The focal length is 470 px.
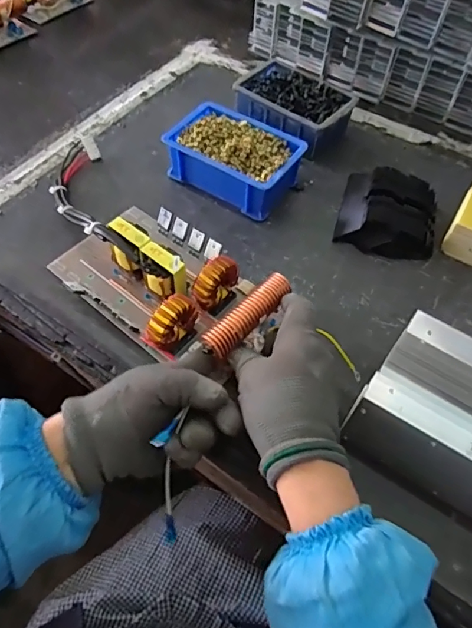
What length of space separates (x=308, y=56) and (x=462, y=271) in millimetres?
425

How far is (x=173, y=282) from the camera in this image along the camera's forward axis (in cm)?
43.6

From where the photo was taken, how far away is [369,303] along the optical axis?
0.497m

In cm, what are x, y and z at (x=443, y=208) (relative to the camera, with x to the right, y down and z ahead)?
(25.5, -13.0, 58.2)

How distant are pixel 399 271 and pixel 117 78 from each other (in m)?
0.514

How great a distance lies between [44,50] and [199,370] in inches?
25.70

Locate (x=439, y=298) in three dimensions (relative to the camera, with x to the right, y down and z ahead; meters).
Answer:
(0.216, -0.017, 0.507)

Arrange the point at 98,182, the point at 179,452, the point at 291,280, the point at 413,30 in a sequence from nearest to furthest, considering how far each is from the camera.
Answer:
1. the point at 179,452
2. the point at 291,280
3. the point at 98,182
4. the point at 413,30

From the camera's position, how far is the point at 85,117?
0.655 m

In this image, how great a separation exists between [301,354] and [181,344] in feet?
0.433

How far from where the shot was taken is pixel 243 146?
0.544m

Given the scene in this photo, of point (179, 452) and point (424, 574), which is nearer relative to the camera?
point (424, 574)

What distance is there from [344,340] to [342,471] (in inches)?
6.66

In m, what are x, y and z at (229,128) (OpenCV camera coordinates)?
(-0.008, -0.225, 0.562)

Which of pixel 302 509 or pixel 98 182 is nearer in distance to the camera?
pixel 302 509

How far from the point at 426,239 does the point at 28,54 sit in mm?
683

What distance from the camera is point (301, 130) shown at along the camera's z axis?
1.980 feet

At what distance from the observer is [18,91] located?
0.683 meters

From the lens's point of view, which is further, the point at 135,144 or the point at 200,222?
the point at 135,144

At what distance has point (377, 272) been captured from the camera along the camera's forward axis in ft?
1.709

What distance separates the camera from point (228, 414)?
1.164 ft

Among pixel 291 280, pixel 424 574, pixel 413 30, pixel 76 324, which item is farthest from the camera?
pixel 413 30

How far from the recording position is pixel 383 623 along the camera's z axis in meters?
0.263
